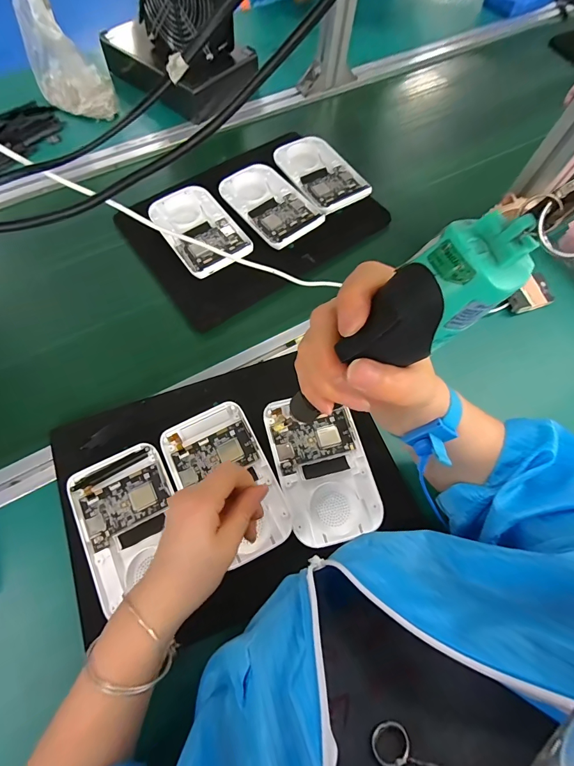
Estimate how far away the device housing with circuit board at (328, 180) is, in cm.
57.7
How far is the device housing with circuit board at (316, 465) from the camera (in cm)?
40.3
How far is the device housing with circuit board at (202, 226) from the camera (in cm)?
53.1
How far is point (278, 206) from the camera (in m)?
0.546
